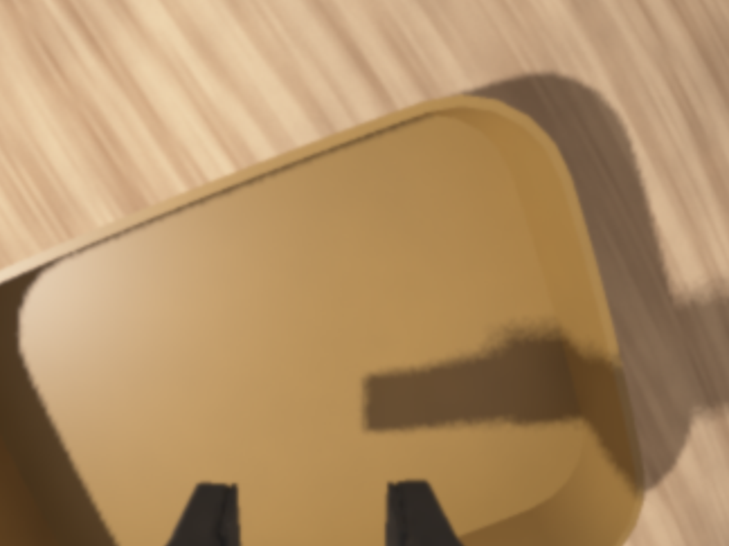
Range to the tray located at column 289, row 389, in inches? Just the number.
8.3
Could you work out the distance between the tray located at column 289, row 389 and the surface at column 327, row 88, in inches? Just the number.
3.7
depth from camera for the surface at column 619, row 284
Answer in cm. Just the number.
21.7
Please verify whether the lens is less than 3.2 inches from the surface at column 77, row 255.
No
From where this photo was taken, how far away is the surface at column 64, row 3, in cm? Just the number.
18.7
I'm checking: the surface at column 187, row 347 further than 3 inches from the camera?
Yes
